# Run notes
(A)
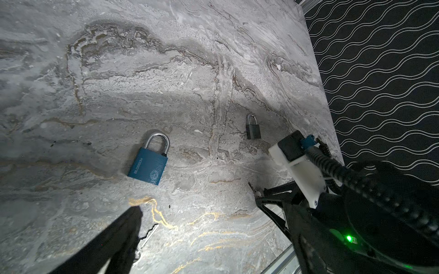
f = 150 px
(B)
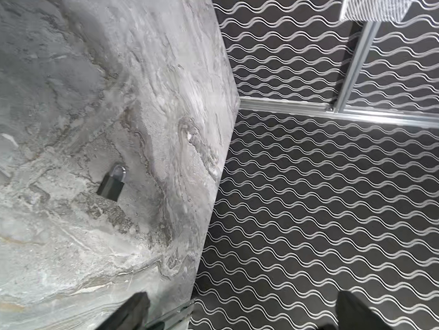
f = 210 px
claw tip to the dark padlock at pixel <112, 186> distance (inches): 11.2
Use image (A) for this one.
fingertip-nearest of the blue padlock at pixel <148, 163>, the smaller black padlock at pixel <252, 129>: blue padlock
